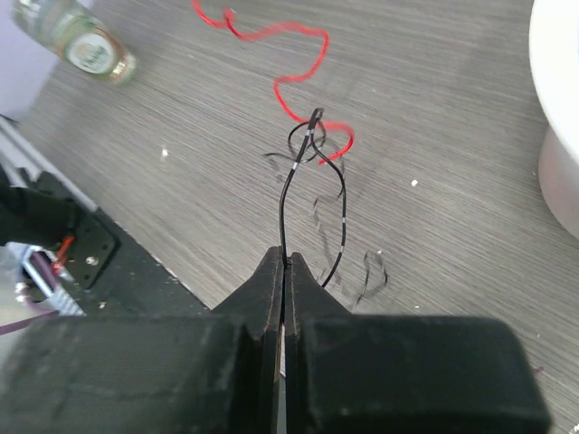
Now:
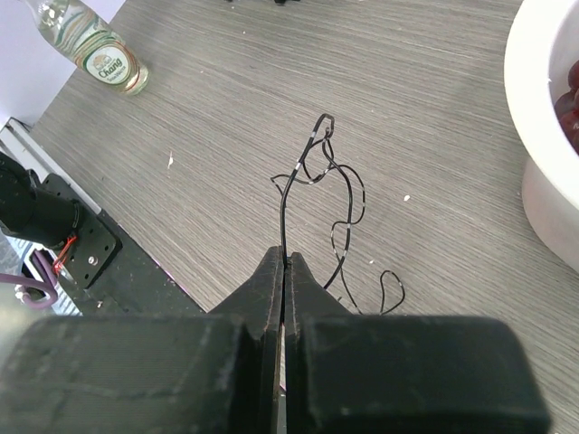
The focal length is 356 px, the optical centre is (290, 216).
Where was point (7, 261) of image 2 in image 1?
[6, 264]
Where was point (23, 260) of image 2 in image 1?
[21, 262]
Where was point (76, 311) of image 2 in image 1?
[80, 312]
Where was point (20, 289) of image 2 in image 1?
[21, 292]
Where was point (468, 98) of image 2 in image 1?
[477, 71]
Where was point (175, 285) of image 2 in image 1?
[178, 282]
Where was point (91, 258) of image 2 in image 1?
[91, 258]
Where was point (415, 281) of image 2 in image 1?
[427, 271]
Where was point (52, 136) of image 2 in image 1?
[40, 132]
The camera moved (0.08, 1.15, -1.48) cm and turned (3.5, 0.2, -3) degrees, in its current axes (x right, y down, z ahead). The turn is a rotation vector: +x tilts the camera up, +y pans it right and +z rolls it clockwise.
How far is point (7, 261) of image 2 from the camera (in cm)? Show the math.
Same point in image 1: (6, 264)
Lens distortion: small
Corrected for the turn = (6, 264) rotated by (-3.5, -0.2, 3) degrees = (-1, 271)
Shift in y = 271 - 261 = 10 px
Pixels from centre = 271 - 216 = 55 px
Depth = (focal length * move down - pixels from centre * move ahead) / shift = (356 * 1.15 - 55 * (-1.48)) / 10 = (409.4 - (-81.4)) / 10 = 490.8 / 10 = 49.1 cm
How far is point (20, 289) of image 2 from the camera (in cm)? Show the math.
Same point in image 1: (21, 292)
Lens distortion: small
Corrected for the turn = (21, 292) rotated by (-3.5, -0.2, 3) degrees = (11, 301)
Shift in y = 301 - 289 = 12 px
Pixels from centre = 301 - 216 = 85 px
Depth = (focal length * move down - pixels from centre * move ahead) / shift = (356 * 1.15 - 85 * (-1.48)) / 12 = (409.4 - (-125.8)) / 12 = 535.2 / 12 = 44.6 cm
